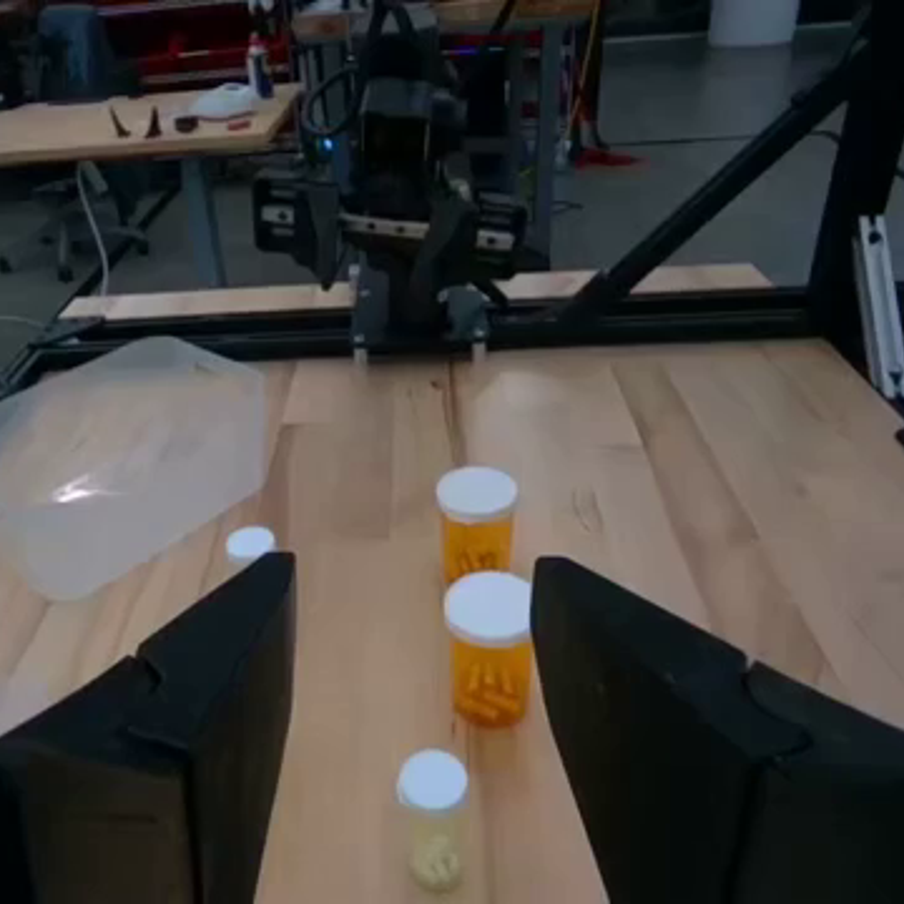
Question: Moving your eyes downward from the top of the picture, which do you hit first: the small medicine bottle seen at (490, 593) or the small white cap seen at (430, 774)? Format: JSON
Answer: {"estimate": "the small medicine bottle"}

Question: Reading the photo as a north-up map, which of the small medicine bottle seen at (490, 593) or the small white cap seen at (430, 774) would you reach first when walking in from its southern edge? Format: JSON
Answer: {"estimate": "the small white cap"}

